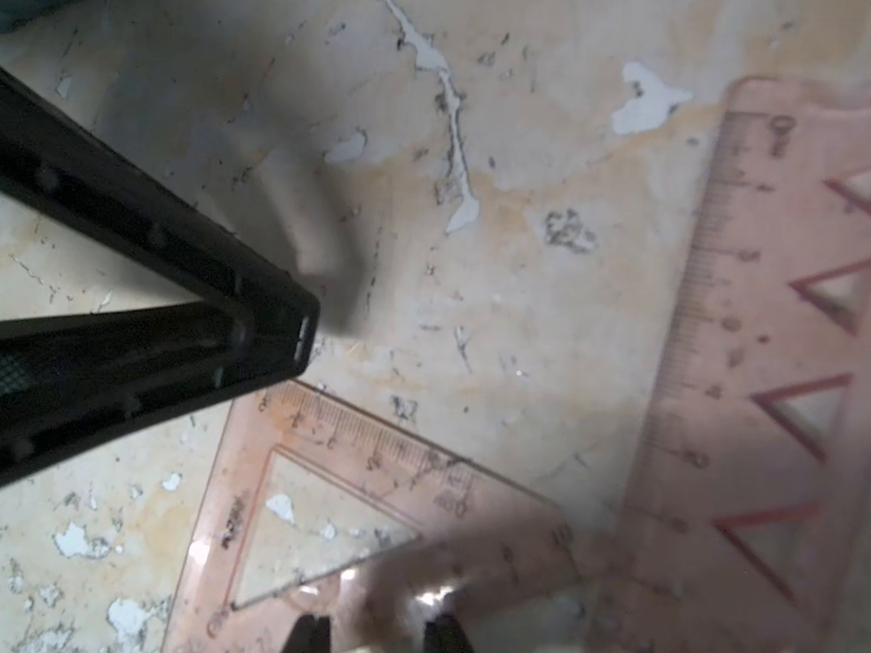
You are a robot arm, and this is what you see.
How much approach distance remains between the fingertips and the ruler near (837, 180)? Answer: approximately 17 mm
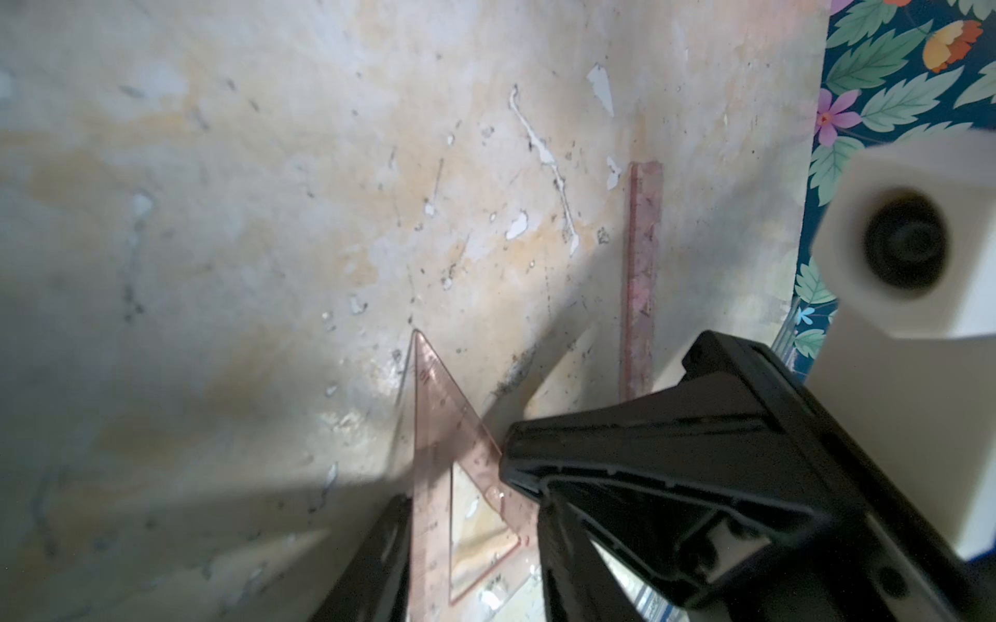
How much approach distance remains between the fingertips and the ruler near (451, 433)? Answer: approximately 15 mm
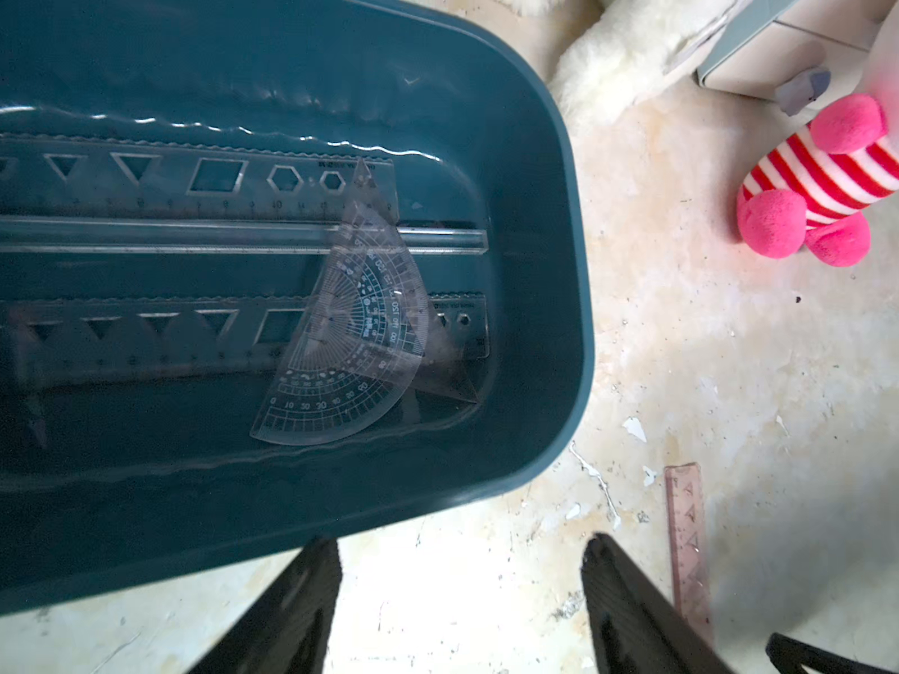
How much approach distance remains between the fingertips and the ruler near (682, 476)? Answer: approximately 121 mm
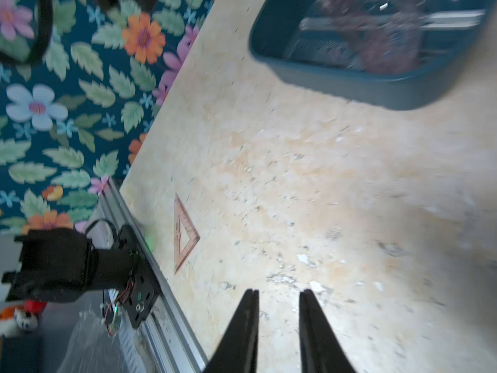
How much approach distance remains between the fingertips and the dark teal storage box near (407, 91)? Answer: approximately 119 mm
